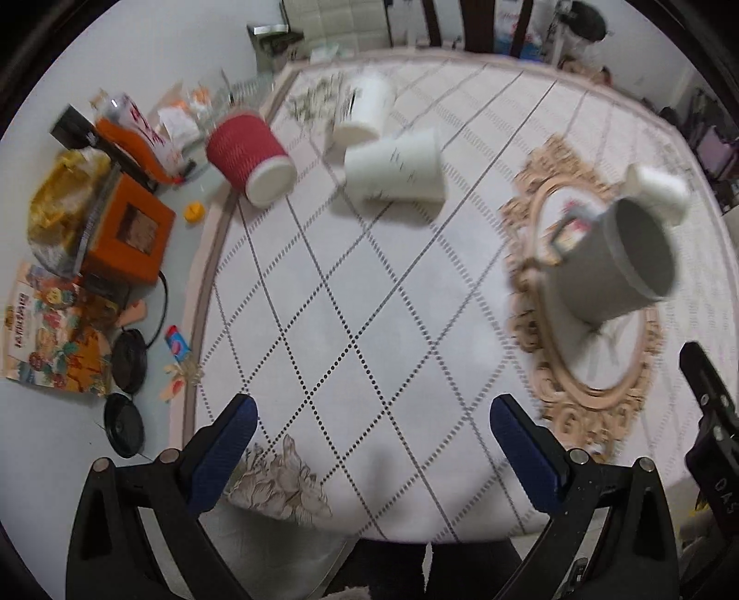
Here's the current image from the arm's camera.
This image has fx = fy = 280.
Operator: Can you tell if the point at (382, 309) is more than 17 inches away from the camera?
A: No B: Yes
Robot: A
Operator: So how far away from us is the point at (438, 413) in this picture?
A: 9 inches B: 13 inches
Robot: A
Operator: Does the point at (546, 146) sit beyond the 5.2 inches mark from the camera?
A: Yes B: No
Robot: A
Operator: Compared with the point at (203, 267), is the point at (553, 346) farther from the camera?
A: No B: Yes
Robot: A
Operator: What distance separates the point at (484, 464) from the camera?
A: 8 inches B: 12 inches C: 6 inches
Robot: A
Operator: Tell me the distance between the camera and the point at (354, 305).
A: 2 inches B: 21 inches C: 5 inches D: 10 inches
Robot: D
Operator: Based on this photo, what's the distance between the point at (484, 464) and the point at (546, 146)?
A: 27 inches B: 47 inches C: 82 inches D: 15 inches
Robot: D
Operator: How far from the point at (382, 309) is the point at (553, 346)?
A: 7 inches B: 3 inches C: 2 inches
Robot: A
